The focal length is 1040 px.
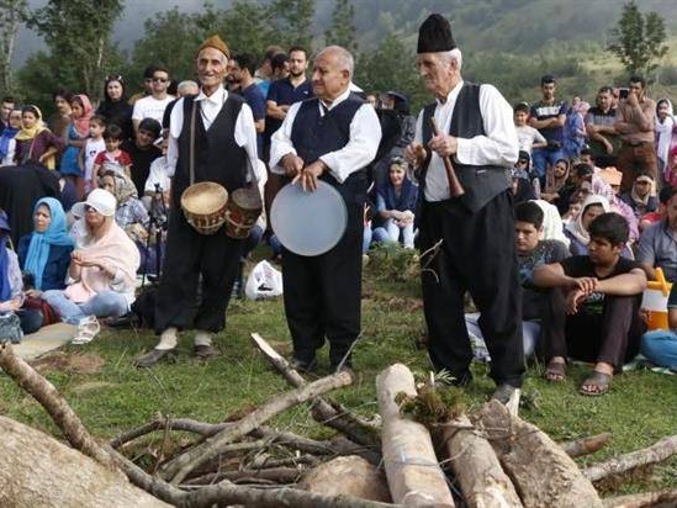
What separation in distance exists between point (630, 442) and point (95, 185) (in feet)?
23.7

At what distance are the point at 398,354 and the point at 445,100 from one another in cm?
202

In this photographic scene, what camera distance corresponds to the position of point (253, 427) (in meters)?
4.11

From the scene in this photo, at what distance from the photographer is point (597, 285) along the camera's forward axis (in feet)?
22.5

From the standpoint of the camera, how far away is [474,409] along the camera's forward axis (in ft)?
13.8

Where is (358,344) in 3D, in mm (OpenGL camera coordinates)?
(144, -660, -7554)

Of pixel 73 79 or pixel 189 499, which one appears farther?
pixel 73 79

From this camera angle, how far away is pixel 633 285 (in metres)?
6.84

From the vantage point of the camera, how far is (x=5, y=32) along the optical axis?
101 ft

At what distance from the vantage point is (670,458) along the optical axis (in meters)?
4.94

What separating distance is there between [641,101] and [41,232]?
9.00 meters

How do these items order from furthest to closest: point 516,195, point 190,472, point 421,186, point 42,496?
point 516,195 > point 421,186 > point 190,472 > point 42,496

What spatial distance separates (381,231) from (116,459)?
7768mm

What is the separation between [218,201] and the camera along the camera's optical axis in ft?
22.6

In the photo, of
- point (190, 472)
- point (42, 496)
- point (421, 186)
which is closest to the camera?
point (42, 496)

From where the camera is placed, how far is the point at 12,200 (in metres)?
10.1

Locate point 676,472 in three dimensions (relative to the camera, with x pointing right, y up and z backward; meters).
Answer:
(1.59, -1.03, -4.89)

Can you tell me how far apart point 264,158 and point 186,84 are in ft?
3.94

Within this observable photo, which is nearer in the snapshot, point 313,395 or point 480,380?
point 313,395

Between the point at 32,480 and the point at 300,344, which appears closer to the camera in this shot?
the point at 32,480

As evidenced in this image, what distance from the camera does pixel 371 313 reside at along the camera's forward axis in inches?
348

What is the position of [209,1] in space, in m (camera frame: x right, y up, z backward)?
(-5.35, 10.42, -42.87)

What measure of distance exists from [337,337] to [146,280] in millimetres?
3448
